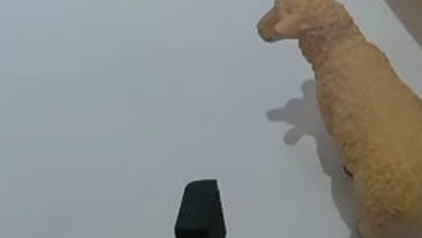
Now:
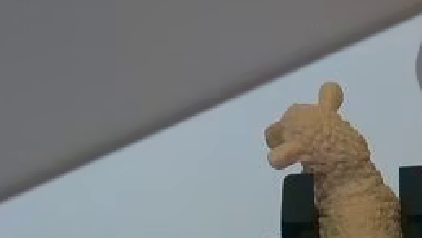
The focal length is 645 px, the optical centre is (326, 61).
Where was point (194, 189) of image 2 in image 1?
out of view
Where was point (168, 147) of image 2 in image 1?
out of view
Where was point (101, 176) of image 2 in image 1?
out of view
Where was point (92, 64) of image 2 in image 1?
out of view
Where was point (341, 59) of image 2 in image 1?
out of view
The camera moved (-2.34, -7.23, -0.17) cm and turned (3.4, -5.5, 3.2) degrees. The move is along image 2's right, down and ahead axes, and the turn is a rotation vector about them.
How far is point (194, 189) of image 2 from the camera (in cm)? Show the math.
Same point in image 1: out of view, so can't triangulate
Estimated depth ≈ 32.4 cm
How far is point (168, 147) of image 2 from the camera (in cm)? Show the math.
Same point in image 1: out of view, so can't triangulate
Estimated depth ≈ 34.8 cm
